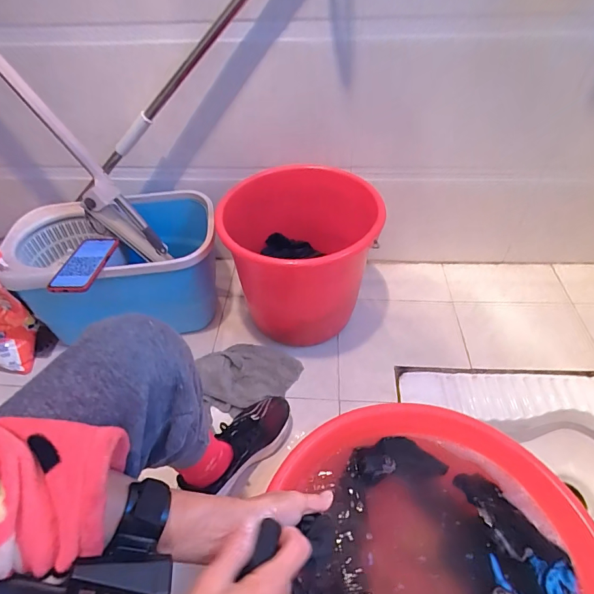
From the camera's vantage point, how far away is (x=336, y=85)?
0.913m

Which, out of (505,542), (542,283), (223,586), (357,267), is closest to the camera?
(223,586)

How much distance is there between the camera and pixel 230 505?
0.368 m

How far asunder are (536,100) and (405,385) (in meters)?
0.712

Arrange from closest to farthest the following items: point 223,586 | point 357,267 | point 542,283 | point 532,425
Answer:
point 223,586 → point 357,267 → point 532,425 → point 542,283

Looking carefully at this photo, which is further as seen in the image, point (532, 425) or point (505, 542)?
point (532, 425)

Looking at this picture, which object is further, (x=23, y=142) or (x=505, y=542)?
(x=23, y=142)

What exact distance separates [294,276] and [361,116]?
49.3 cm

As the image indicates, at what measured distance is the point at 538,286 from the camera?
111.9 centimetres

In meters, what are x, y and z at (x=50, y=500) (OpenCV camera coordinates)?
(-0.177, 0.146, 0.283)

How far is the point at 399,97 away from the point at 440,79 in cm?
9.9

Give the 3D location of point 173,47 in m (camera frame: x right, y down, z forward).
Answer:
(-0.259, -0.523, 0.830)

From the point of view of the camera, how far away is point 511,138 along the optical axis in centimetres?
96.2

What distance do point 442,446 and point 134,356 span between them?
22.02 inches

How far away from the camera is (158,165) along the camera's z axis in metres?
1.049

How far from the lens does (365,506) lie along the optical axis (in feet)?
2.055

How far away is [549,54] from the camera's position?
808mm

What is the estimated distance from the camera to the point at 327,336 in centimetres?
98.3

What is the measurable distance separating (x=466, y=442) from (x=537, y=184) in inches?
29.24

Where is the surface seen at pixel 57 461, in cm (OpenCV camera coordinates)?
(-17.6, 12.0, 29.0)

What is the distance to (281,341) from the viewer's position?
0.977 m

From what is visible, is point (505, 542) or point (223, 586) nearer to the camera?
point (223, 586)

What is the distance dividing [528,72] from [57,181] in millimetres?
1189
